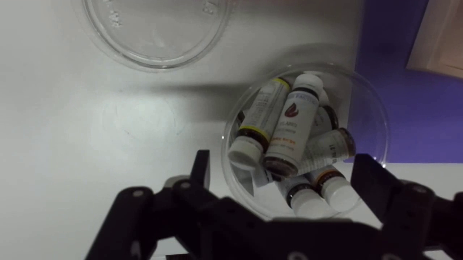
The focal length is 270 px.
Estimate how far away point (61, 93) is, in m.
0.23
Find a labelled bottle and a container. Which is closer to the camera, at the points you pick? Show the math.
Labelled bottle: at (285, 152), depth ≈ 17.1 cm
Container: at (356, 104), depth ≈ 25.2 cm
Compare the depths: 17.1 < 25.2
Answer: labelled bottle
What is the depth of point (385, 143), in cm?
26.5
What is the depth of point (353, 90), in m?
0.25
